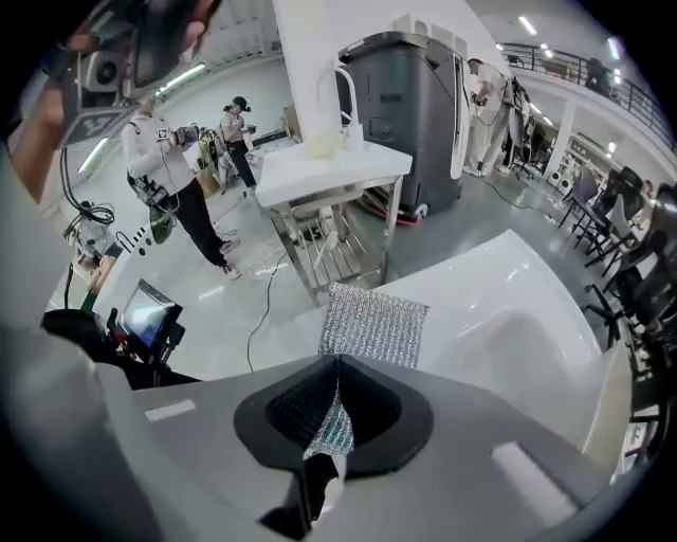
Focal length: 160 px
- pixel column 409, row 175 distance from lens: 73.1 centimeters
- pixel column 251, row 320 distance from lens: 99.0 centimeters
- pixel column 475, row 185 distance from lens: 130.6 centimeters
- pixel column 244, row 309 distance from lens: 103.6 centimeters
